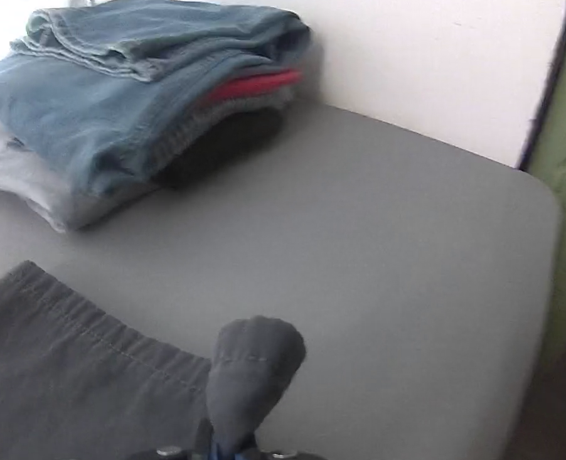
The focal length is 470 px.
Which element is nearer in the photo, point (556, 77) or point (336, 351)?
point (336, 351)

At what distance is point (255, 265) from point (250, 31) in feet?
0.83

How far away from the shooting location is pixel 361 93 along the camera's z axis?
0.56 meters

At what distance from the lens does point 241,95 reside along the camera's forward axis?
429 millimetres

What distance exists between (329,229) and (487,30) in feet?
1.01

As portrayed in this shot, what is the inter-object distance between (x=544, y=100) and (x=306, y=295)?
0.38m

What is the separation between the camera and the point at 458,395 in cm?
25.6

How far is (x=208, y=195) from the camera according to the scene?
396mm

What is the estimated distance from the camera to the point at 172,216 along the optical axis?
36.6 cm

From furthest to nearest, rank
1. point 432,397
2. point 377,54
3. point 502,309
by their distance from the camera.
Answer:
point 377,54 → point 502,309 → point 432,397

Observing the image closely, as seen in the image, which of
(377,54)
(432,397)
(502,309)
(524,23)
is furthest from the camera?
(377,54)

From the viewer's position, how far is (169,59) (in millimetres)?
362

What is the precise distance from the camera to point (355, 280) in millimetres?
327

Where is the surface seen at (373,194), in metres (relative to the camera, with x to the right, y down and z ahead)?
(0.083, -0.034, 0.427)

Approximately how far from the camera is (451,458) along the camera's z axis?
221mm

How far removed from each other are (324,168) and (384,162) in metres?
0.07

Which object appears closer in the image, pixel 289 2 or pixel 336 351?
pixel 336 351

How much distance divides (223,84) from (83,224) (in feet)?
0.55

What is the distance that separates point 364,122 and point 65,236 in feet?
1.23

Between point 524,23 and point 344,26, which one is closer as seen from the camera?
point 524,23

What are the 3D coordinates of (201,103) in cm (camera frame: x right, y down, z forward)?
(-6.5, -10.5, 37.6)

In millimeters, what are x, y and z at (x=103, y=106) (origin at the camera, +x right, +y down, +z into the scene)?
(-126, -94, 318)

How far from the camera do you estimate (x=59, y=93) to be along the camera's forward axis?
32.8 cm
